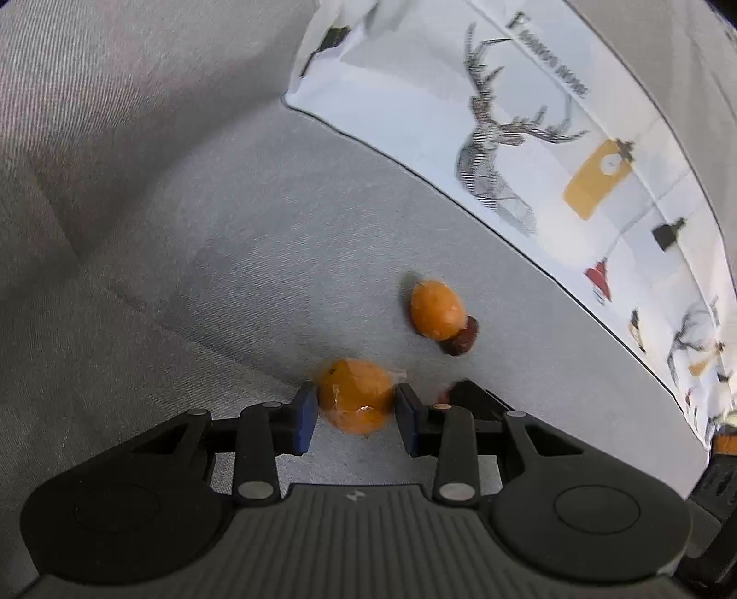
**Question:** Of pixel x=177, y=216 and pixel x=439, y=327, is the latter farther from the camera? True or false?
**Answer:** true

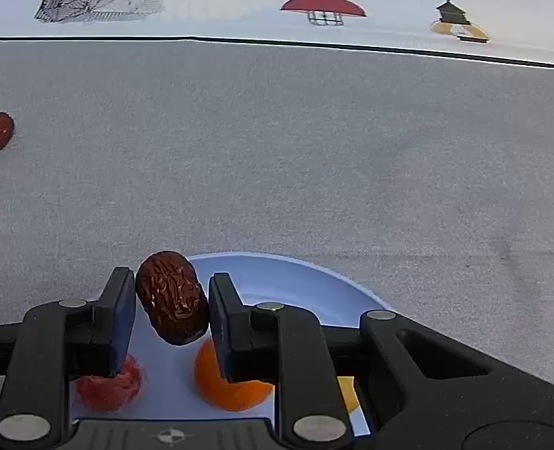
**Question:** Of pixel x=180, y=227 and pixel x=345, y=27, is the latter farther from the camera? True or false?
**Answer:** true

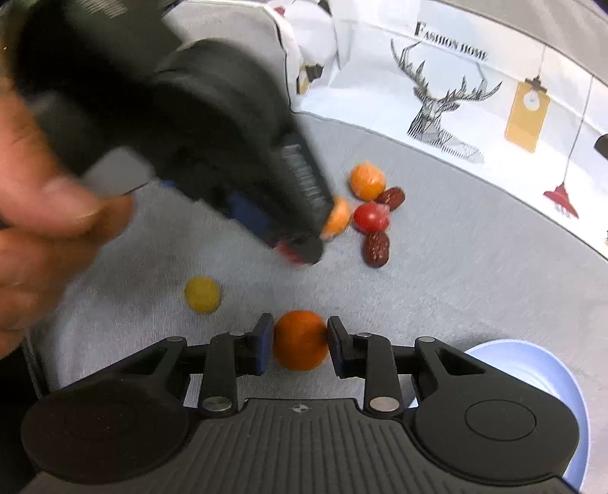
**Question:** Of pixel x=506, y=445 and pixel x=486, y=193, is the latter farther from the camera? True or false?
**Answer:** true

